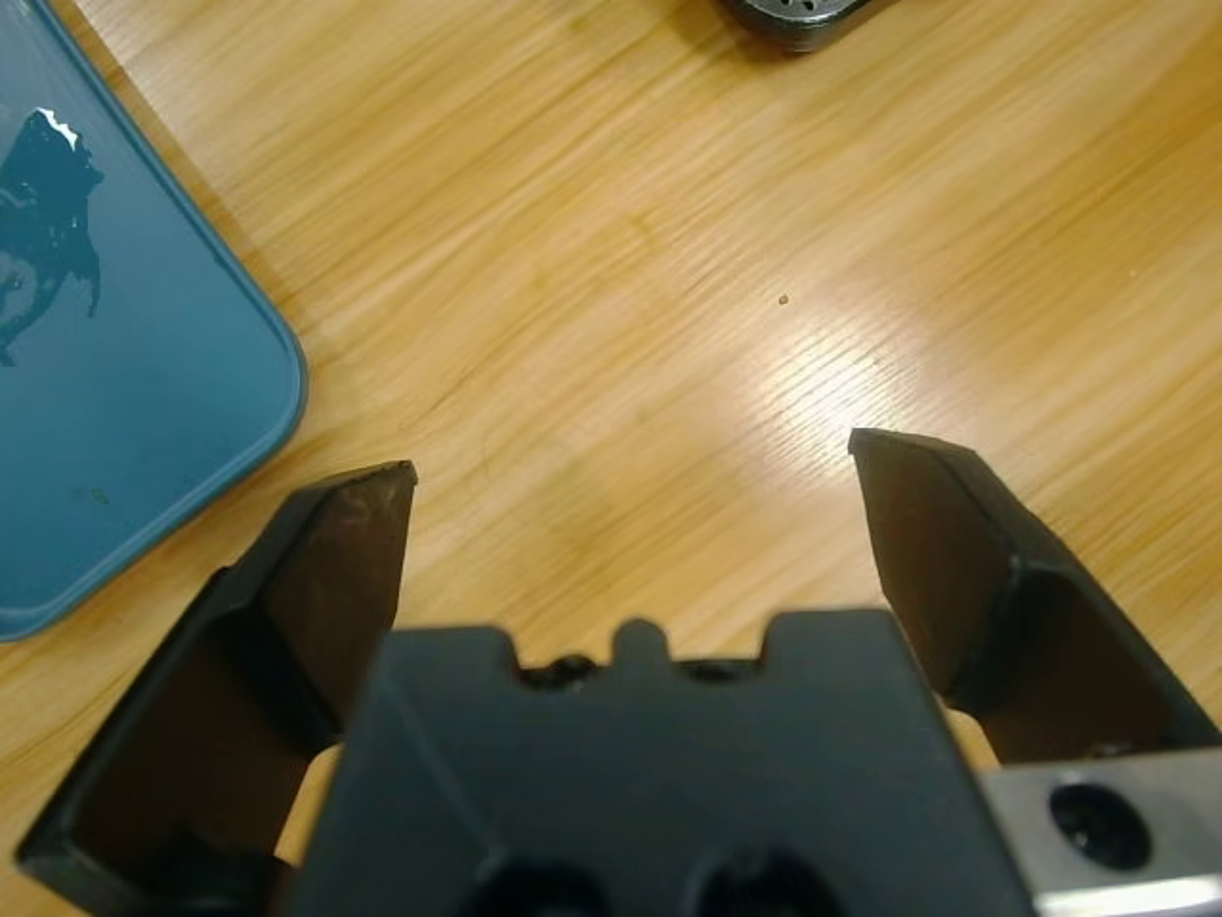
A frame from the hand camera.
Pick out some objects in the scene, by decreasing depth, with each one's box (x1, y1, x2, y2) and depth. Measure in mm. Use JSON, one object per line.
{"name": "blue plastic tray", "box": [0, 0, 306, 640], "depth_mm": 203}
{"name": "black metal object", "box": [850, 430, 1220, 762], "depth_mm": 76}

